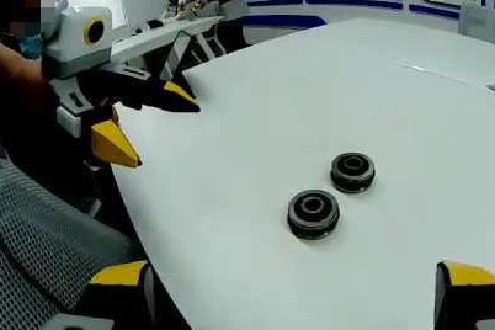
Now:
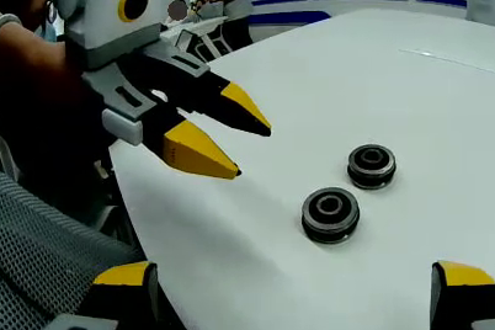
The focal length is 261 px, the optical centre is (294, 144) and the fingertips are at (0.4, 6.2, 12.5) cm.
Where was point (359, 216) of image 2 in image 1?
[339, 216]
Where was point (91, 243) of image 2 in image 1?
[93, 232]
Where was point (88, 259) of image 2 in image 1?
[90, 247]
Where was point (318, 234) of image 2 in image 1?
[301, 230]
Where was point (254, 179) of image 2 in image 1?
[240, 178]
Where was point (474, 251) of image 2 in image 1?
[462, 252]
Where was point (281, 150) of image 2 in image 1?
[267, 153]
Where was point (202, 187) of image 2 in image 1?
[190, 184]
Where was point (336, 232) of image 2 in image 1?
[317, 229]
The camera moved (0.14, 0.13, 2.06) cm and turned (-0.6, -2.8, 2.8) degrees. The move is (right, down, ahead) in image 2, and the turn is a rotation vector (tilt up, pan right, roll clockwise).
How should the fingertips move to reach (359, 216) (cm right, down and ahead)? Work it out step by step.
Same point in image 1: (339, 216)
Lens distortion: small
Without the rotation = (339, 216) rotated by (0.6, 2.8, -2.8) degrees = (356, 211)
Disparity in y = 211 - 216 = -5 px, too small to triangulate
Depth by eye ~ 18.6 cm
Right of the camera ~ 4.9 cm
Down from the camera ~ 5.4 cm
Offset = (right, down, depth) - fingertips = (4.9, 5.4, 18.6) - (0.4, 6.2, 12.5) = (4.5, -0.8, 6.1) cm
Between the fingers? no
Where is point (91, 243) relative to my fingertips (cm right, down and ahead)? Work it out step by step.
Same point in image 1: (93, 232)
Lens distortion: too large to triangulate
Depth by eye ~ 15.2 cm
Right of the camera ~ -16.3 cm
Down from the camera ~ 8.0 cm
Offset = (right, down, depth) - fingertips = (-16.3, 8.0, 15.2) - (0.4, 6.2, 12.5) = (-16.7, 1.8, 2.7) cm
Between the fingers? no
